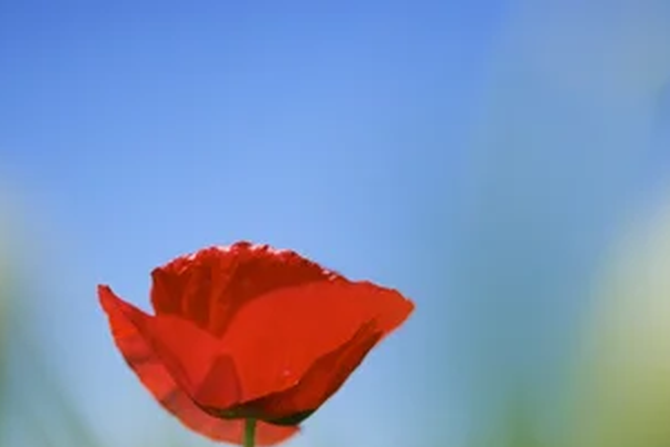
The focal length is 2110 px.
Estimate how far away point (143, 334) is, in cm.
45.2
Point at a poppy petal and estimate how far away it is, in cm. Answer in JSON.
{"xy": [170, 385], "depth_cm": 48.1}
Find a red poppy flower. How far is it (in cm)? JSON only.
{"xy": [250, 339], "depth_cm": 45.7}
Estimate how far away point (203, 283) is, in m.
0.458
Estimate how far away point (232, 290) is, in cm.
45.7
